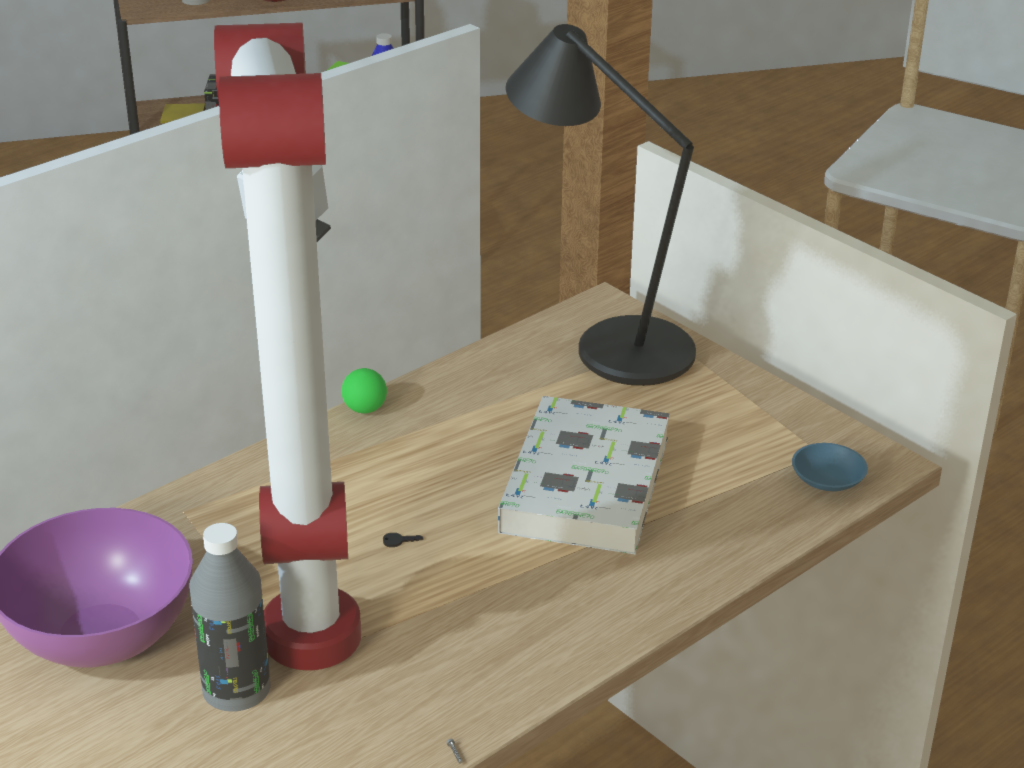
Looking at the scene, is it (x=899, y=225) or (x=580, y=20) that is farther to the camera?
(x=899, y=225)

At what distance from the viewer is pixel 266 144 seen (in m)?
1.37

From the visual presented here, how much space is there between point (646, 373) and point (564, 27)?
16.73 inches

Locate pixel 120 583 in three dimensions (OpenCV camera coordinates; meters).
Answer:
(-0.403, 0.205, 1.800)

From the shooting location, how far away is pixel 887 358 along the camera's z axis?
2092 mm

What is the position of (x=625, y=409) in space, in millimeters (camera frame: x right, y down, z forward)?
(132, 30, 2032)

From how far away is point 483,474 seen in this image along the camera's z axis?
6.508ft

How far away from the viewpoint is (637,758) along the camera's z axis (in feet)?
8.98

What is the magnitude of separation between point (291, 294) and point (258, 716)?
438 millimetres

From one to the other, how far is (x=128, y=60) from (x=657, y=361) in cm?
163.0

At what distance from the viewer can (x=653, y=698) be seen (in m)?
2.74

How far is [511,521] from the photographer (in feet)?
6.18

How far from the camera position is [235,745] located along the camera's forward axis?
1.63 metres

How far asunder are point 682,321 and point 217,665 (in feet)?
3.09

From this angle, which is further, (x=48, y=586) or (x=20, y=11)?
(x=20, y=11)

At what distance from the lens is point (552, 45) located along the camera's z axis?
2.05 metres

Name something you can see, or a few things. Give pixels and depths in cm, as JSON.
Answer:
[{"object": "bowl", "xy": [829, 466], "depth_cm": 199.7}, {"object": "ball", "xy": [364, 390], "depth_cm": 204.9}]

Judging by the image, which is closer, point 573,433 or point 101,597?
point 101,597
